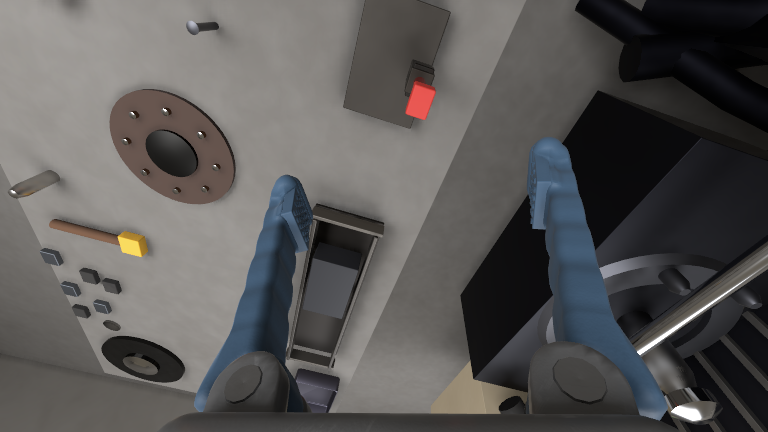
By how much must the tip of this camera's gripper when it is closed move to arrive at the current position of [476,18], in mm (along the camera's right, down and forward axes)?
(109, -246, 232)

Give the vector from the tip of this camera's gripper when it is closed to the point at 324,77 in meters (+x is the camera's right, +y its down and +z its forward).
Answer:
(-0.107, -0.193, 0.290)

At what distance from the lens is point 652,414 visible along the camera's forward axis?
60 mm

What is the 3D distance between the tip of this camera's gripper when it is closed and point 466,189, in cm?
110.1

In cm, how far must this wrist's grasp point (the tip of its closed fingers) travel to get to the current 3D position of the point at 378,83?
31.9

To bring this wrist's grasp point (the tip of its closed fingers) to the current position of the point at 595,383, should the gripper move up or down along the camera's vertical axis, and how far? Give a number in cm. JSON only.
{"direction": "down", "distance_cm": 5.3}

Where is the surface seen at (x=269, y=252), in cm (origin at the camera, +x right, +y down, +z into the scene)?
(-4.7, 1.5, 12.5)

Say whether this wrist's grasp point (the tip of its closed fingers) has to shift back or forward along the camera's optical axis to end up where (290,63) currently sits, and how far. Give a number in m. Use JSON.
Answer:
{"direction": "forward", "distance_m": 0.283}

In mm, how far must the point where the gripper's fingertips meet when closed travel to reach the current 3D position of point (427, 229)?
1197

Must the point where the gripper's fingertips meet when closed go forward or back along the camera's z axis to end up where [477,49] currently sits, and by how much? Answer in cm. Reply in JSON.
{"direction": "forward", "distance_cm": 25.2}

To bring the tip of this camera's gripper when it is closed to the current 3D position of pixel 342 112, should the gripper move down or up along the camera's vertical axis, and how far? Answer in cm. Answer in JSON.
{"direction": "up", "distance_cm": 14.9}

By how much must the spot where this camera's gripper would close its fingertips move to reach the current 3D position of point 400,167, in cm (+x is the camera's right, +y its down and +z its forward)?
(1.4, -6.7, 36.5)

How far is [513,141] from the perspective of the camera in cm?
109.9

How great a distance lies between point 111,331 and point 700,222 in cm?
163.6

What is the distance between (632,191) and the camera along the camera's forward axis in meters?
0.720

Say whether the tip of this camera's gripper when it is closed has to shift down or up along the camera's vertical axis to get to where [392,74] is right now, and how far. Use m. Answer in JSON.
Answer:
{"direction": "up", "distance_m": 0.183}

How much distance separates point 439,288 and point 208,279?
1.106m

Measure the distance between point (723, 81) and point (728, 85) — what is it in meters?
0.013

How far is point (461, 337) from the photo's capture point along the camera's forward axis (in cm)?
178.1

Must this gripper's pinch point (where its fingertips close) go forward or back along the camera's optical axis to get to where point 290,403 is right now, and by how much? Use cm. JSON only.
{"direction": "back", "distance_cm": 9.6}
